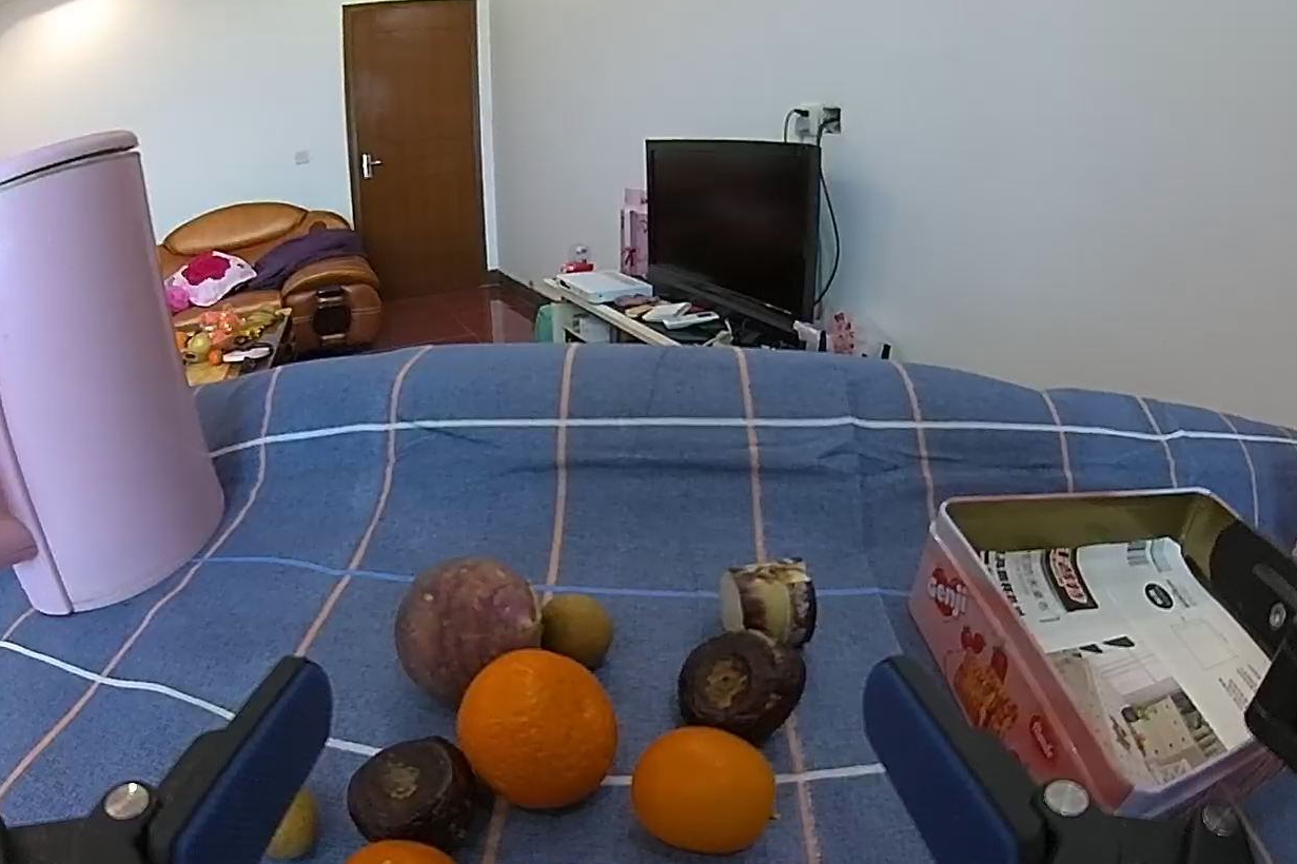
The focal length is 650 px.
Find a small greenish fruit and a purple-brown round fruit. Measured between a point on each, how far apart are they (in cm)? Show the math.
Small greenish fruit: at (577, 627), depth ~ 21.7 cm
Purple-brown round fruit: at (468, 631), depth ~ 19.0 cm
Difference across the image ~ 3.3 cm
Depth difference = 21.7 - 19.0 = 2.7 cm
Total distance = sqrt(difference across the image**2 + depth difference**2) = sqrt(3.3**2 + 2.7**2) = 4.3 cm
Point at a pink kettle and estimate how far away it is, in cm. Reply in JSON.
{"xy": [76, 380], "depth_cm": 21.2}
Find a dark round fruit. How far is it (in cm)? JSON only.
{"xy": [410, 791], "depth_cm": 15.2}
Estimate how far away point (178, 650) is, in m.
0.220
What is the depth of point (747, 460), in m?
0.296
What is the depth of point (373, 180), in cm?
368.2
